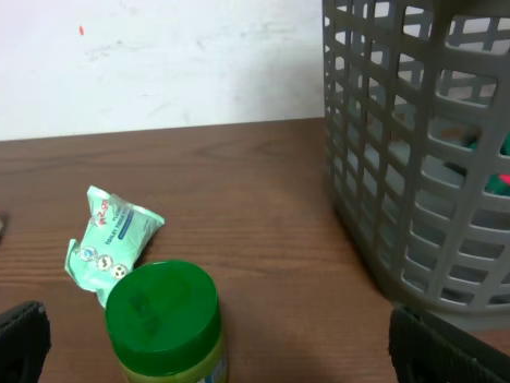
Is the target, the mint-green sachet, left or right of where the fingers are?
From what I can see, left.

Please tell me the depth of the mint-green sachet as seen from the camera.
The mint-green sachet sits about 33.8 cm away.

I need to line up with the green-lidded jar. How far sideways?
Roughly 3.0 cm left.

